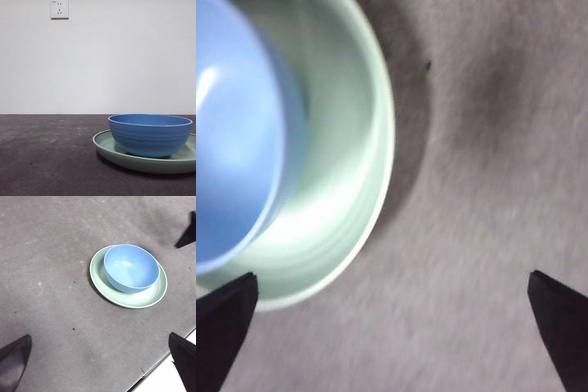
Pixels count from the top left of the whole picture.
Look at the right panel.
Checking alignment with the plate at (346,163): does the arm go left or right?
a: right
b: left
b
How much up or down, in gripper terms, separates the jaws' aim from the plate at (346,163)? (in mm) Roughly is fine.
12 mm up
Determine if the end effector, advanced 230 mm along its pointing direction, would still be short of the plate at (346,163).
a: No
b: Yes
a
